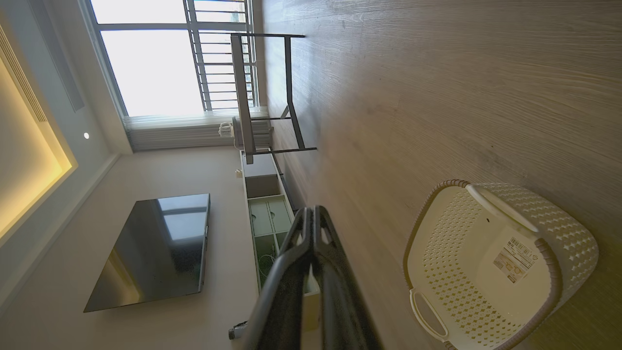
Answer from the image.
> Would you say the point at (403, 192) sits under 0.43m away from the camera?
No
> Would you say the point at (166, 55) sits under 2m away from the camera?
No
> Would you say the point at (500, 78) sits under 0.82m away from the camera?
Yes
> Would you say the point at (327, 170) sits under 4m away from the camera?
Yes
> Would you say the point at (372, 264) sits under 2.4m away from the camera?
Yes
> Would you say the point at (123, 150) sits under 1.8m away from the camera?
No
